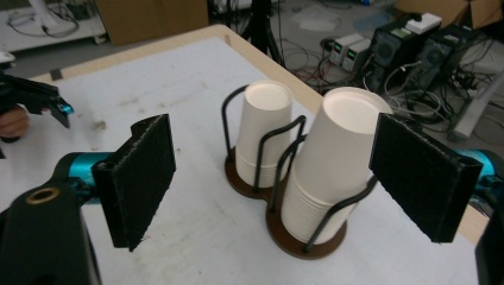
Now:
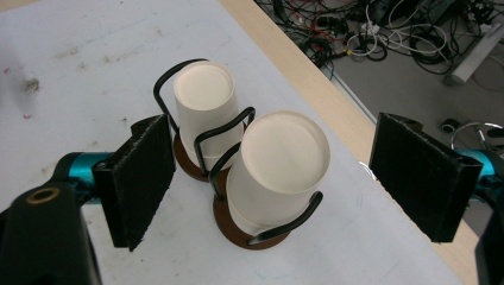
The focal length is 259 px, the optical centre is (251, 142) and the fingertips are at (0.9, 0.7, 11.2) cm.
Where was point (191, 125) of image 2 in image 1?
[258, 125]
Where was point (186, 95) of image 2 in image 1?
[254, 100]
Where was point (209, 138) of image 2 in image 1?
[272, 137]
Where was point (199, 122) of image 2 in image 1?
[264, 123]
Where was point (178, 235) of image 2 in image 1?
[234, 247]
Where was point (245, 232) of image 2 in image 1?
[299, 239]
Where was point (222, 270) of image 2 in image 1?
[281, 280]
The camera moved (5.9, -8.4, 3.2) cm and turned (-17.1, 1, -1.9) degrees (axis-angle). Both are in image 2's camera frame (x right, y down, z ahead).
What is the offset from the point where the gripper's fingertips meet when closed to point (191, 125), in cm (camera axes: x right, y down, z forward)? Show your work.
Match in image 1: (258, 125)
Lens distortion: small
With the camera's turn undone = (258, 125) rotated by (17.1, -1, 1.9) degrees = (256, 44)
Disparity in y = 44 - 125 = -81 px
Pixels from centre = 44 - 142 = -98 px
Depth = (focal length * move down - pixels from centre * move ahead) / disparity = (259 * (-8.4) - (-98) * 3.2) / (-81) = (-2175.6 - (-313.6)) / (-81) = -1862 / (-81) = 23.0 cm
Right of the camera = (x - centre x) * depth / focal length = (191 - 251) * 23.0 / 259 = -5.3 cm
Down from the camera = (y - centre y) * depth / focal length = (125 - 142) * 23.0 / 259 = -1.5 cm
From the fingertips = (right, down, depth) - fingertips = (-5.3, -1.5, 23.0) - (0.9, 0.7, 11.2) = (-6.2, -2.2, 11.8) cm
Would the fingertips close on that exact spot? no
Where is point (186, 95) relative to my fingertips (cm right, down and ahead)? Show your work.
Match in image 1: (254, 100)
Lens distortion: small
With the camera's turn undone = (254, 100) rotated by (17.1, -1, 1.9) degrees = (252, 14)
Disparity in y = 14 - 95 = -81 px
Pixels from centre = 14 - 142 = -128 px
Depth = (focal length * move down - pixels from centre * move ahead) / disparity = (259 * (-8.4) - (-128) * 3.2) / (-81) = (-2175.6 - (-409.6)) / (-81) = -1766 / (-81) = 21.8 cm
Right of the camera = (x - centre x) * depth / focal length = (186 - 251) * 21.8 / 259 = -5.5 cm
Down from the camera = (y - centre y) * depth / focal length = (95 - 142) * 21.8 / 259 = -4.0 cm
From the fingertips = (right, down, depth) - fingertips = (-5.5, -4.0, 21.8) - (0.9, 0.7, 11.2) = (-6.4, -4.7, 10.6) cm
Would the fingertips close on that exact spot? no
